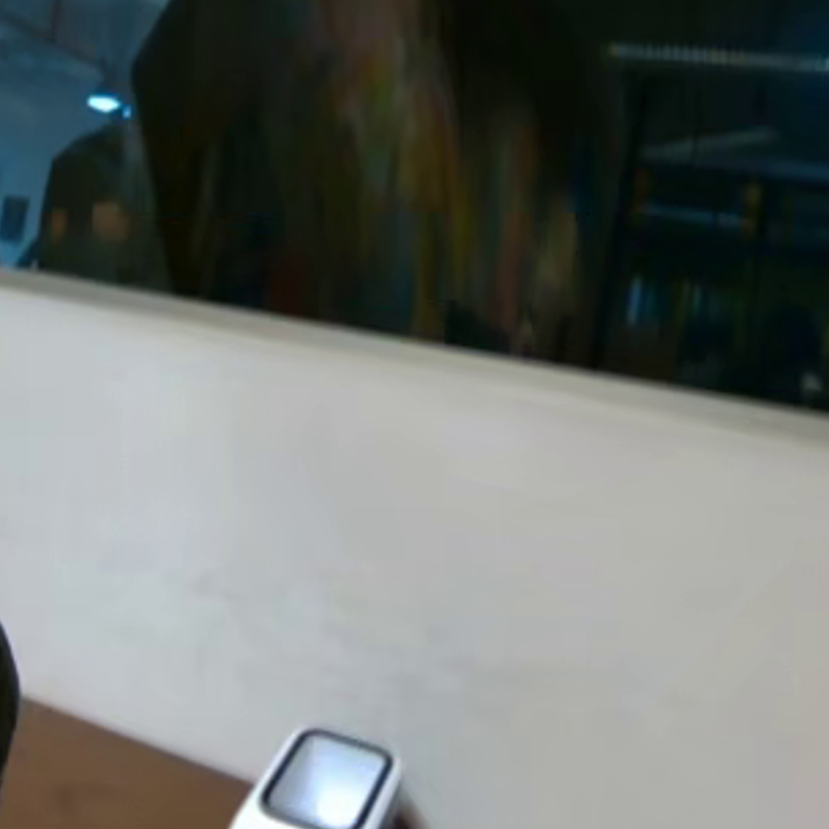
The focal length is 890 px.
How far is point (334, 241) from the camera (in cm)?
74.5
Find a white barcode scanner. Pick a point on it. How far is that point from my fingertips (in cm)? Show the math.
Where the fingertips would meet: pixel (434, 675), depth ≈ 9.5 cm
White barcode scanner: pixel (320, 800), depth ≈ 57.5 cm
Ahead = object depth − fingertip depth = 57.5 − 9.5 = 48.0 cm
Right of the fingertips ≈ -7.5 cm
Down from the fingertips ≈ 25.9 cm
Distance = √(ahead² + right² + down²) = √(48.0² + (-7.5)² + 25.9²) = 55.1 cm
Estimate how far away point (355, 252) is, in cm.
73.8
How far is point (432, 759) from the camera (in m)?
0.67
